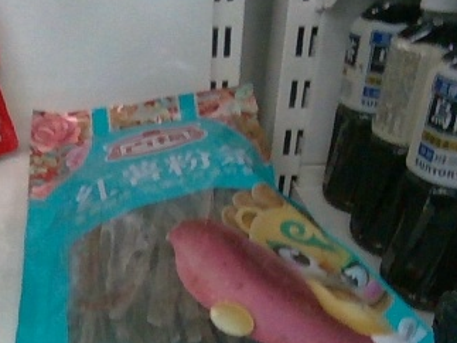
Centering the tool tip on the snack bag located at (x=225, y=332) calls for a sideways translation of 2.8 cm right.
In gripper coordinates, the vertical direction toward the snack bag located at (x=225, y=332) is down.
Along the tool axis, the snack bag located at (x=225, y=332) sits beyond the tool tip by 12.0 cm.
